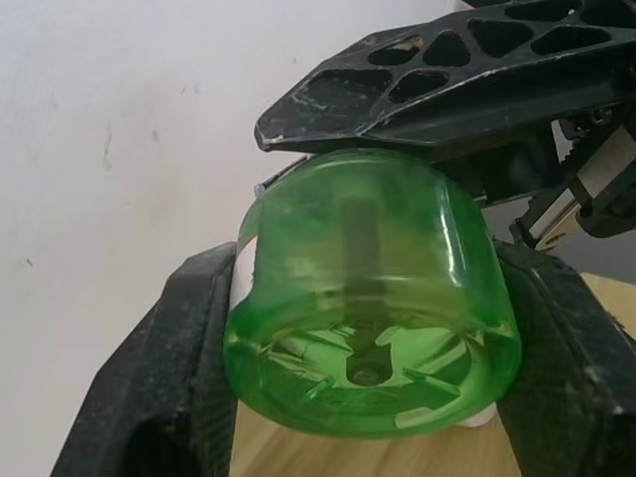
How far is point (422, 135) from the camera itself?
81 millimetres

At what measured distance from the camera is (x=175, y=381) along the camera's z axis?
0.200 ft

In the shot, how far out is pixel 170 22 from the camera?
0.241 m

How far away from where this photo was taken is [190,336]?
6.7cm

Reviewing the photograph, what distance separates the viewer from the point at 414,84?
0.086 metres

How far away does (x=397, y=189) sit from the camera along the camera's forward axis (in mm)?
76

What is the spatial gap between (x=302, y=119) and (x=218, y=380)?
0.041 metres

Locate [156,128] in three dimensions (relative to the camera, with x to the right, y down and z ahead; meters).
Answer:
(-0.077, -0.052, 0.249)

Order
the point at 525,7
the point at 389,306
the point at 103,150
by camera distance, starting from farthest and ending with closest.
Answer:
the point at 103,150, the point at 525,7, the point at 389,306

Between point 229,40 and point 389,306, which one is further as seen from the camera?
point 229,40

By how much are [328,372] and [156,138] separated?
0.202 metres

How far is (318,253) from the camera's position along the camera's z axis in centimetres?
7.0

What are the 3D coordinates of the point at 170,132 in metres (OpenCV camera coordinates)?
(-0.073, -0.052, 0.258)

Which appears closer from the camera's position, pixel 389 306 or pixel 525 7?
pixel 389 306

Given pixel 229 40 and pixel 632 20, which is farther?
pixel 229 40

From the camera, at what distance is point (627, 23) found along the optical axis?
0.301 feet

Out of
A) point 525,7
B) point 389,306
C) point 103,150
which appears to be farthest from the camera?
point 103,150

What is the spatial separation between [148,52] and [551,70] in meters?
0.197

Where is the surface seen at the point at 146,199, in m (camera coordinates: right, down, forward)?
(-0.083, -0.019, 0.254)

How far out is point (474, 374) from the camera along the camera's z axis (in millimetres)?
76

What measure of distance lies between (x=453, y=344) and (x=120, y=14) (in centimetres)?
20.6

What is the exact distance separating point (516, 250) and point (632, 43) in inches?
1.61

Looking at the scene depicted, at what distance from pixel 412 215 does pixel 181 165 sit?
0.707 ft
